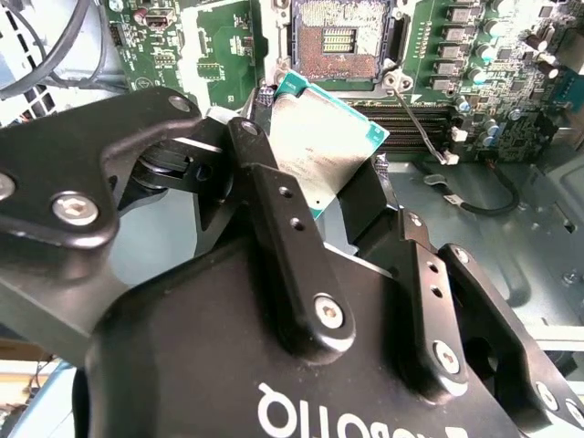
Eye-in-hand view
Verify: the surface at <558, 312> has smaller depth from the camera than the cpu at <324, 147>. no
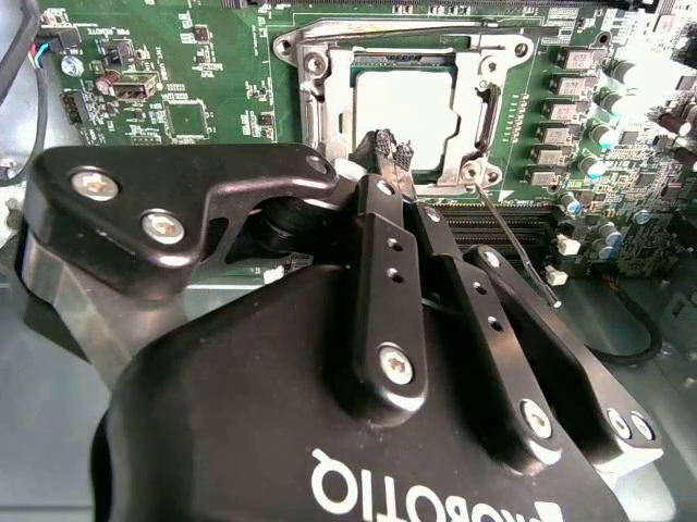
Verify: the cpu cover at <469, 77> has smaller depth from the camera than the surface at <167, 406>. no
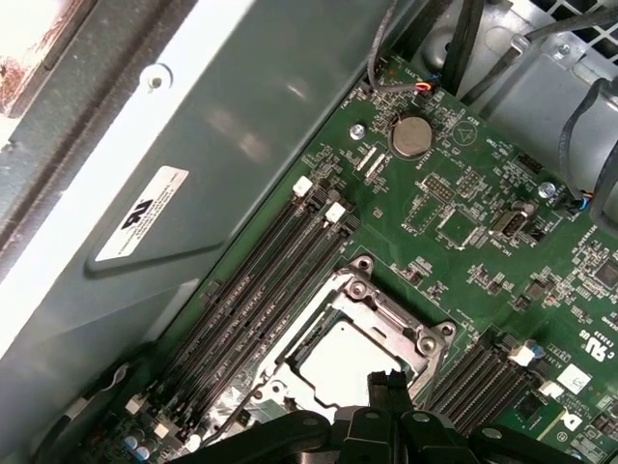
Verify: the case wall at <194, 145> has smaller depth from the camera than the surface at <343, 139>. yes
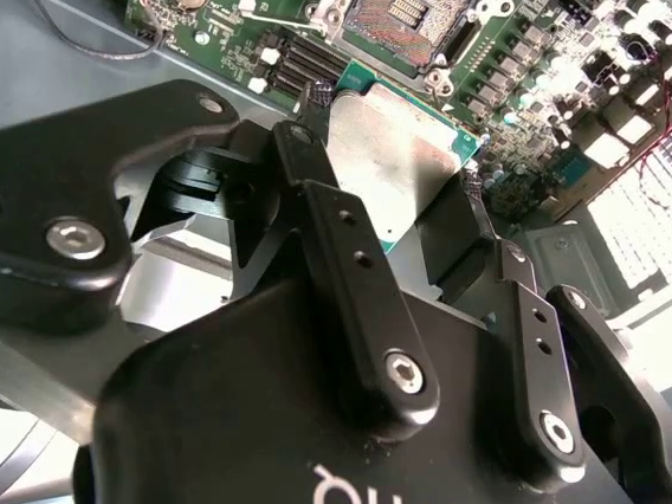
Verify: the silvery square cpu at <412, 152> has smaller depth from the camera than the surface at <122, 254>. no
